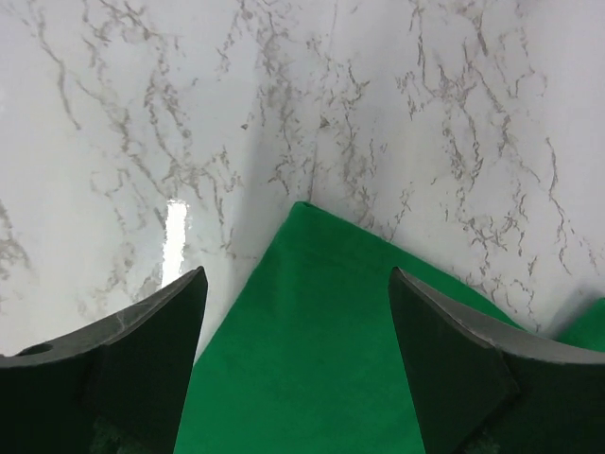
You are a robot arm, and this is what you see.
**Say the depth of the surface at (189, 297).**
Roughly 12.7 centimetres.

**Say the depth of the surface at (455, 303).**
Roughly 10.6 centimetres.

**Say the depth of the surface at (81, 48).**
Roughly 16.2 centimetres.

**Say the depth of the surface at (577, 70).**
Roughly 17.0 centimetres.

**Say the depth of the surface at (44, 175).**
Roughly 17.1 centimetres.

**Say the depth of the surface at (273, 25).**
Roughly 16.3 centimetres.

